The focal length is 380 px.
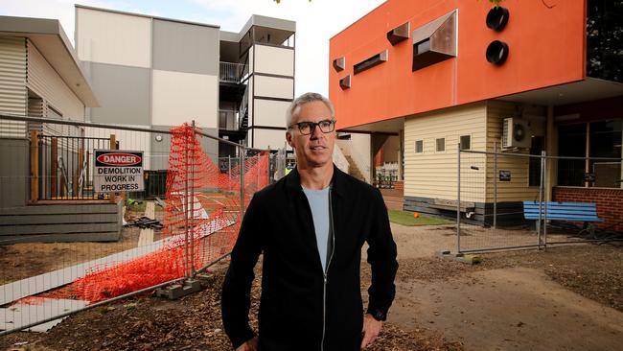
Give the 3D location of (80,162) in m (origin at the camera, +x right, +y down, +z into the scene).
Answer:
(-5.50, -0.31, 9.18)

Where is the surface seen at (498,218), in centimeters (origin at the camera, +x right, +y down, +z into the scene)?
(608, 138, 1248)

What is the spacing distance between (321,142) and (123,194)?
9.79m

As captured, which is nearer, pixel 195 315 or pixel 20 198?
pixel 195 315

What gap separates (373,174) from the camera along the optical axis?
20.9 metres

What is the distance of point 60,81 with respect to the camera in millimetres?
13516

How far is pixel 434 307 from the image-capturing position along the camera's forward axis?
513 centimetres

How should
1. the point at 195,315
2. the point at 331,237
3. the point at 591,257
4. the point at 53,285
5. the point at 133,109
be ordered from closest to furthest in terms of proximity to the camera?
the point at 331,237 < the point at 195,315 < the point at 53,285 < the point at 591,257 < the point at 133,109

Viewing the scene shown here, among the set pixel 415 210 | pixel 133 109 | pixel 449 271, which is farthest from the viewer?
pixel 133 109

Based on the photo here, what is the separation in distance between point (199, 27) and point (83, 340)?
2552 cm

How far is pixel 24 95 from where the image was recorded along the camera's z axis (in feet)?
31.7

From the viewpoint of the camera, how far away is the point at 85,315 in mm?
4621

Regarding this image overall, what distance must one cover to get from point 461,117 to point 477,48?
7.54 feet

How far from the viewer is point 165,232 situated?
20.7 ft

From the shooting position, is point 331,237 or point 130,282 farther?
point 130,282

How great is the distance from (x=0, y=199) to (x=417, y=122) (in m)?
13.5

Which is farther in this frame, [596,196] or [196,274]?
[596,196]

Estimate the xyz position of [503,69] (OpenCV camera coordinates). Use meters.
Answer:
(5.62, -3.10, 11.24)

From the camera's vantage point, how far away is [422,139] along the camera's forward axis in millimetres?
15219

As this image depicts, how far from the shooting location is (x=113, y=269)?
6.20 meters

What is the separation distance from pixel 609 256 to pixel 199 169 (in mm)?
8735

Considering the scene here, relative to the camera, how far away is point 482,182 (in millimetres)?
12375

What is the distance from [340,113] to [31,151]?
559 inches
